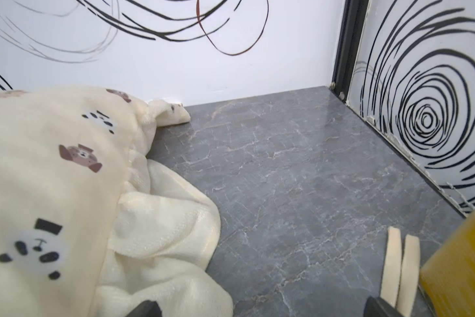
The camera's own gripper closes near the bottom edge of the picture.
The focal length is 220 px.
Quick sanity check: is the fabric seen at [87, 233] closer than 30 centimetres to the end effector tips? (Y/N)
Y.
